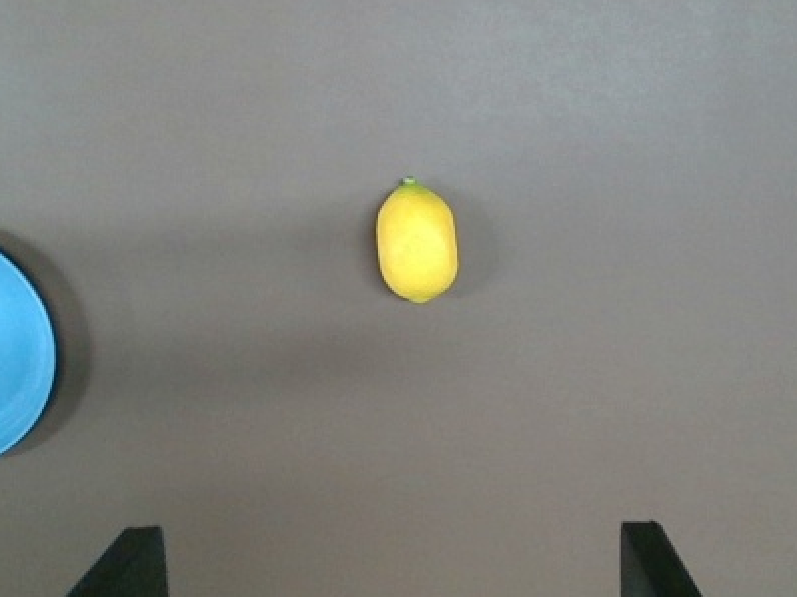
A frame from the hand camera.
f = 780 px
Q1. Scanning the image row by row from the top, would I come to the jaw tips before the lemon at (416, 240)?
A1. no

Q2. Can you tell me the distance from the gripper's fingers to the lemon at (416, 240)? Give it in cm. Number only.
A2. 39

